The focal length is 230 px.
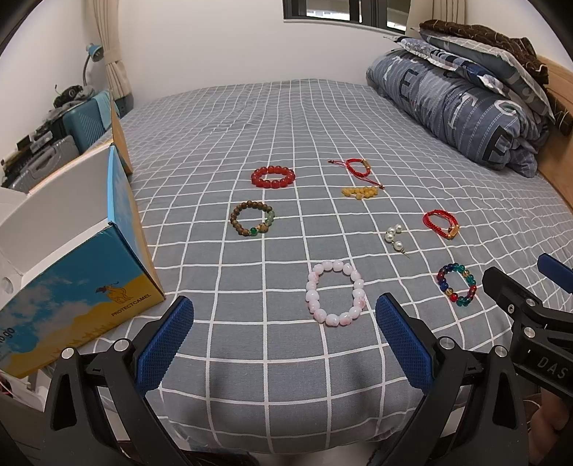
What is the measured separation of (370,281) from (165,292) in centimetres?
22.6

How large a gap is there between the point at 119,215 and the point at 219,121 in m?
0.68

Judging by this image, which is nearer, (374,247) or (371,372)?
(371,372)

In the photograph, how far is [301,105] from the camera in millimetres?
810

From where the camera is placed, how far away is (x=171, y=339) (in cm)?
8.1

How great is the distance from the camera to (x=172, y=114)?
0.83 m

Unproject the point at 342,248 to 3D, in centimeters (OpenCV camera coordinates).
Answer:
(6.6, 1.8, 26.0)

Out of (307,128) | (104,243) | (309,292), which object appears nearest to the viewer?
(104,243)

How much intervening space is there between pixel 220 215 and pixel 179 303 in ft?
0.72

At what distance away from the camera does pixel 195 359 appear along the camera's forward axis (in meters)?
0.16

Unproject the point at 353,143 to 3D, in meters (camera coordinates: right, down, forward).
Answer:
(0.172, -0.229, 0.525)

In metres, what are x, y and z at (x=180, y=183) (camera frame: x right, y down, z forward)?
(-0.197, -0.092, 0.379)

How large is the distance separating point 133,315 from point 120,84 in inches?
53.83

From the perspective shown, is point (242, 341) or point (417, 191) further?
point (417, 191)

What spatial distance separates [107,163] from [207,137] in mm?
365

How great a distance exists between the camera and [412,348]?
6.9 centimetres

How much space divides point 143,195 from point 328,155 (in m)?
0.38

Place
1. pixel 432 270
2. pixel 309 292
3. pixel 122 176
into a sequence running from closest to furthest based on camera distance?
pixel 309 292
pixel 432 270
pixel 122 176

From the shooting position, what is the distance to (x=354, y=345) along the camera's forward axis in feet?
0.56

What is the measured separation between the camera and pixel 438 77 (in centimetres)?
52.7

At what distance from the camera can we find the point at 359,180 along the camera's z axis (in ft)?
1.22

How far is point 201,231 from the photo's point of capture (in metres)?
0.28
